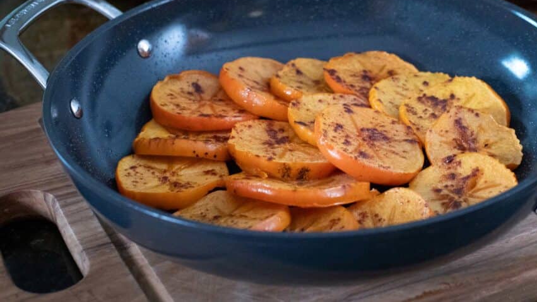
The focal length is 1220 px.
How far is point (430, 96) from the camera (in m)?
0.753
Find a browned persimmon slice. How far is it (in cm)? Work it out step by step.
Pixel: (301, 190)
Edges: (227, 187), (370, 193)
Span in pixels = sqrt((370 - 227)**2 + (193 - 187)**2) = 143 px
True span ~ 7.6 cm
Distance = focal length * true span / span in pixels = 1220 * 7.6 / 143 = 64.8 cm
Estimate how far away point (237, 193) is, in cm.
66.9
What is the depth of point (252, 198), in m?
0.670
